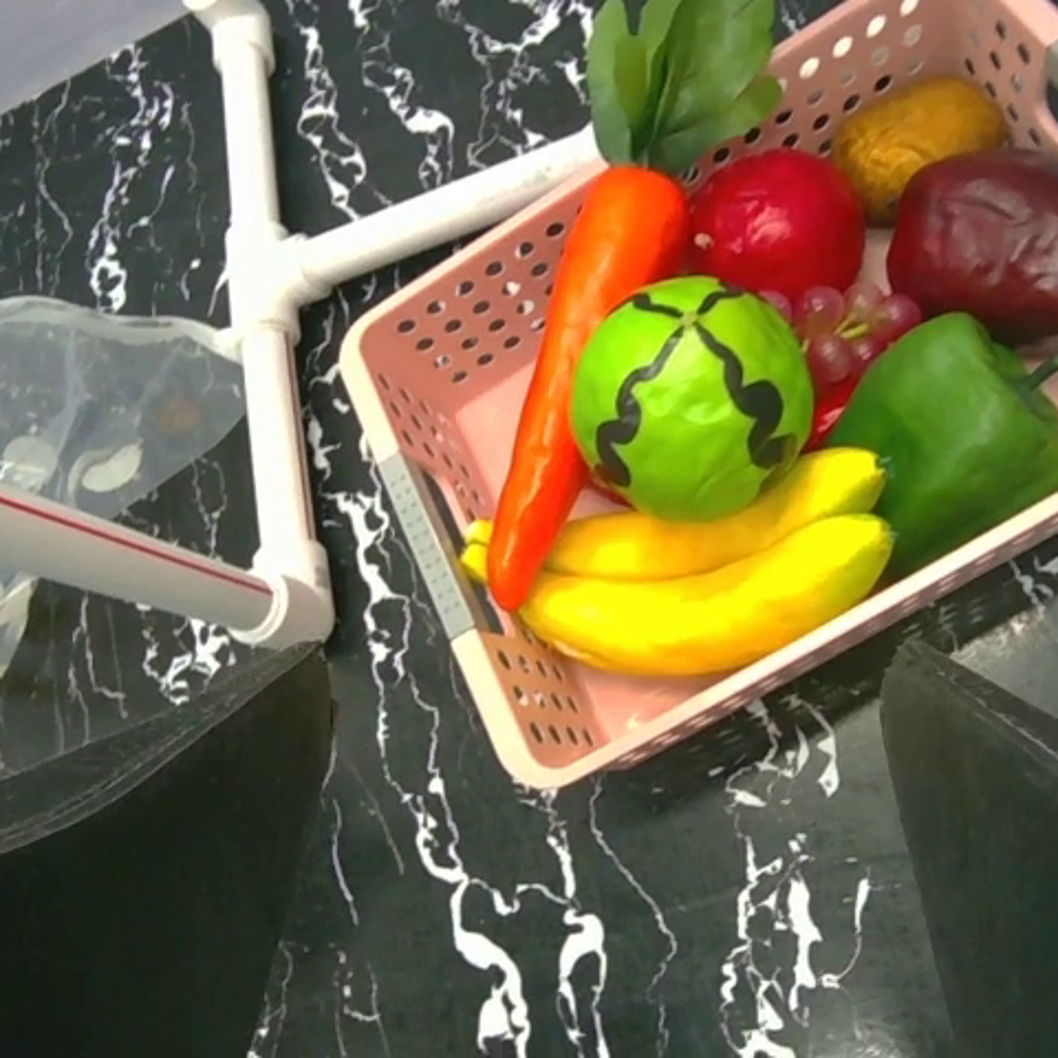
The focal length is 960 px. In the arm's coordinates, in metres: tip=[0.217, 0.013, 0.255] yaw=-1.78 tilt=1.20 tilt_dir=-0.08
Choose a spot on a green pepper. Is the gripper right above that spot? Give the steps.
Green pepper: pixel (948, 413)
Going straight down, the gripper lands at: (808, 763)
Error right in the image ≈ 0.063 m
Error up in the image ≈ 0.105 m
Image right, in the arm's axes = (cos(yaw), sin(yaw)) = (cos(-1.78), sin(-1.78)) = (-0.208, -0.978)
Image up, in the arm's axes = (-sin(yaw), cos(yaw)) = (0.978, -0.208)
Move = error right × image right + error up × image up = 0.063 × (-0.208, -0.978) + 0.105 × (0.978, -0.208) = (0.090, -0.083) m
Goal = tip + move = (0.217, 0.013) + (0.090, -0.083) = (0.307, -0.070) m
Distance to move = √(0.090² + (-0.083)²) = 0.122 m
Lined up (within 0.02 m)? 0.122 ≥ 0.02, so no
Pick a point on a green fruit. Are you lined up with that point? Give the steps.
Green fruit: pixel (688, 395)
Going straight down, the gripper lands at: (808, 763)
Error right in the image ≈ -0.012 m
Error up in the image ≈ 0.100 m
Image right, in the arm's axes = (cos(yaw), sin(yaw)) = (cos(-1.78), sin(-1.78)) = (-0.208, -0.978)
Image up, in the arm's axes = (-sin(yaw), cos(yaw)) = (0.978, -0.208)
Move = error right × image right + error up × image up = -0.012 × (-0.208, -0.978) + 0.100 × (0.978, -0.208) = (0.100, -0.009) m
Goal = tip + move = (0.217, 0.013) + (0.100, -0.009) = (0.317, 0.004) m
Distance to move = √(0.100² + (-0.009)²) = 0.100 m
Lined up (within 0.02 m)? 0.100 ≥ 0.02, so no
